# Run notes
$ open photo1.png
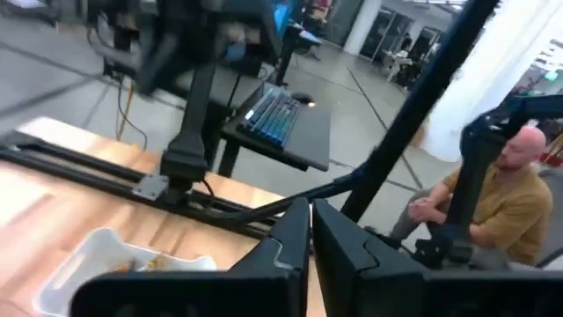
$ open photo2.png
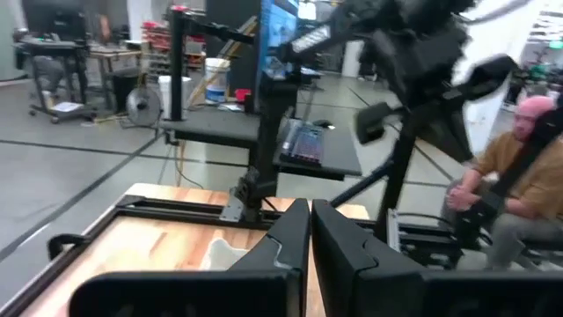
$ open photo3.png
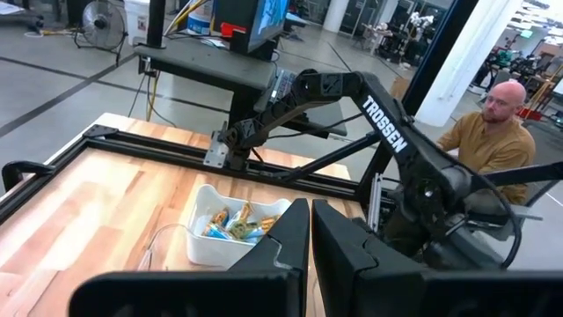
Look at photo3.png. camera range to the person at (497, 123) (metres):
1.68
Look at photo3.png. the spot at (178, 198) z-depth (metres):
0.63
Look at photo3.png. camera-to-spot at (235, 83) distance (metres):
0.95
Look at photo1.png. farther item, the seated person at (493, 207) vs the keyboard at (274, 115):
seated person
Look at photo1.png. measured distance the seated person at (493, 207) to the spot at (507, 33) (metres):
2.70
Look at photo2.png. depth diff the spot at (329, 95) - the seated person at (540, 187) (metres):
3.75
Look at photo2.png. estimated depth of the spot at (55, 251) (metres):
0.63
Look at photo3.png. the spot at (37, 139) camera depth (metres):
1.88
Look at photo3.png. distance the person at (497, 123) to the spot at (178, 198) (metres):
1.86
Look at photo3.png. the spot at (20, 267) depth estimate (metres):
0.43
